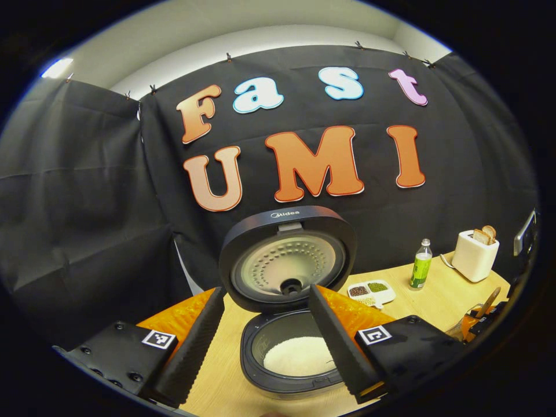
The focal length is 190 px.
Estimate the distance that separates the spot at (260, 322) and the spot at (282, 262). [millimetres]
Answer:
Approximately 160 millimetres
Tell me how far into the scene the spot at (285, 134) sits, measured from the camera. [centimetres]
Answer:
Approximately 67.9 centimetres
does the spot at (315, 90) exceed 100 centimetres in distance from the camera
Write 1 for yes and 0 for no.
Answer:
0
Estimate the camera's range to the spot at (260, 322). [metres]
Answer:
Approximately 0.300 metres
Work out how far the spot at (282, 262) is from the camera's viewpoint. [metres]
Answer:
Approximately 0.290 metres
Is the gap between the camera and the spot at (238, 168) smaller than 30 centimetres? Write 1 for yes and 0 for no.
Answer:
0
